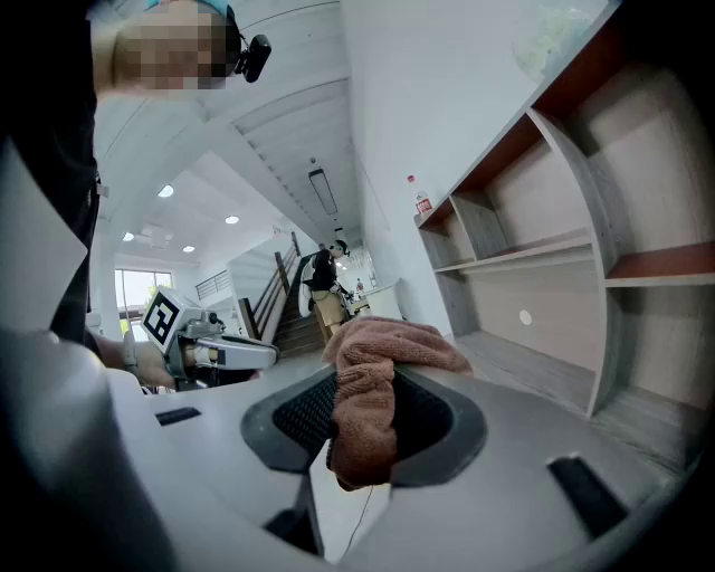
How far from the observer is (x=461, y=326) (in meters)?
0.722

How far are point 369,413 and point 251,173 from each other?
93.71 inches

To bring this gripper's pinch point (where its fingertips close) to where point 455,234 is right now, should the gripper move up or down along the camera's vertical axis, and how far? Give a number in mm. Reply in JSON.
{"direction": "up", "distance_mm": 263}

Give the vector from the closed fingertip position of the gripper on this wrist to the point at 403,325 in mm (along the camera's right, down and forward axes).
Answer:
(35, -24, 2)

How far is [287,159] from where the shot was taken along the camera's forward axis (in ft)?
5.739

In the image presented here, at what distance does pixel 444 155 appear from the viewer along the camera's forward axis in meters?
0.531

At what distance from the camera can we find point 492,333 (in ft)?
1.980

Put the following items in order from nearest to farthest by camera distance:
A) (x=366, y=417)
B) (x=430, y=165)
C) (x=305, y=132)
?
(x=366, y=417) < (x=430, y=165) < (x=305, y=132)

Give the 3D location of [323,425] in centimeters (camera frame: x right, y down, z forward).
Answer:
(-2.1, 8.0, 7.7)

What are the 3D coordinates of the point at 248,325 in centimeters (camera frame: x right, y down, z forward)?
(-200.0, 77.9, 261.0)

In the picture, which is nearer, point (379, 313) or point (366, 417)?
point (366, 417)

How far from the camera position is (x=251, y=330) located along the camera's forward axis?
8.617 ft

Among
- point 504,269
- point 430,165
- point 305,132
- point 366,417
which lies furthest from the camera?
point 305,132

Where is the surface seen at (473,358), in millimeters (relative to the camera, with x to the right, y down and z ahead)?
(409, 282, 525)

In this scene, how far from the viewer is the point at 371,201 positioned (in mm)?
2134

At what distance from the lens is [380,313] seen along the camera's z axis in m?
1.752

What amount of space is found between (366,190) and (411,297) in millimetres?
1558

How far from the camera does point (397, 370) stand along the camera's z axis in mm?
86

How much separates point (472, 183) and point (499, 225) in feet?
0.519

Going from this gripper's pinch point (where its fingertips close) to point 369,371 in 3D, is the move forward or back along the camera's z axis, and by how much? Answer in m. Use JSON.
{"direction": "back", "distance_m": 0.021}

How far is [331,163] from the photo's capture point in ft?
6.959

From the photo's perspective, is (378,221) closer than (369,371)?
No

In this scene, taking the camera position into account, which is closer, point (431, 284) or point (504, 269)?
point (504, 269)

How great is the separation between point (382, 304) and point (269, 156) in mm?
2163

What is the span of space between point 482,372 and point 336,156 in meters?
2.668

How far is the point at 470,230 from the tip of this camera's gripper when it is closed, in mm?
491

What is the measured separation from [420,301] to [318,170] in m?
1.916
